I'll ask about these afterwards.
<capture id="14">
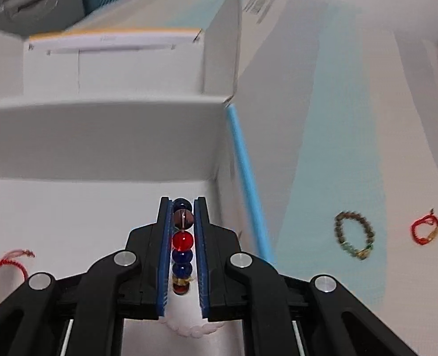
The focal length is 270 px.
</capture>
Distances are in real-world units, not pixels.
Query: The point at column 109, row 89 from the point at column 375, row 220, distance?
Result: 0.467 meters.
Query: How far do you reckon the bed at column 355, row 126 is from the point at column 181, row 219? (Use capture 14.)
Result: 0.448 meters.
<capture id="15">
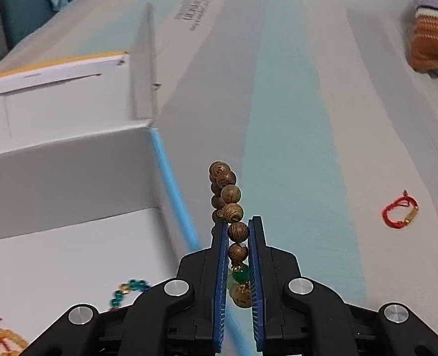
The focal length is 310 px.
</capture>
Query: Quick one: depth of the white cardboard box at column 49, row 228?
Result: 0.319 meters.
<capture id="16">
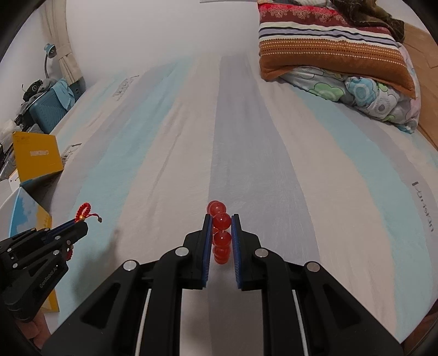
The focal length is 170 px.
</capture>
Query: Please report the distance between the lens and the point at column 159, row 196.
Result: 0.258 meters.
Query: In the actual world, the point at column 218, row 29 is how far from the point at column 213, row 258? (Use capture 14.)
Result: 0.322 meters.
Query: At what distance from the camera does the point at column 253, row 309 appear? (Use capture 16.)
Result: 0.150 meters.
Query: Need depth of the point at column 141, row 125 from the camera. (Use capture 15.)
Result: 0.277 meters.
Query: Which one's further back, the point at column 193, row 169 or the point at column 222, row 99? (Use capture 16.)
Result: The point at column 222, row 99.
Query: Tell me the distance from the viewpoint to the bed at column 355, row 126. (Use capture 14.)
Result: 0.454 meters.
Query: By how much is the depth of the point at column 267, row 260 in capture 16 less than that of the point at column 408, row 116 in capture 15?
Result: 0.502 meters.
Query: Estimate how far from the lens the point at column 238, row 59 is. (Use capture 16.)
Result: 0.747 meters.
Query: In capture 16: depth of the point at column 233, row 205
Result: 0.244 meters.
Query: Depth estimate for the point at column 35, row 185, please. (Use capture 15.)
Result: 0.273 meters.
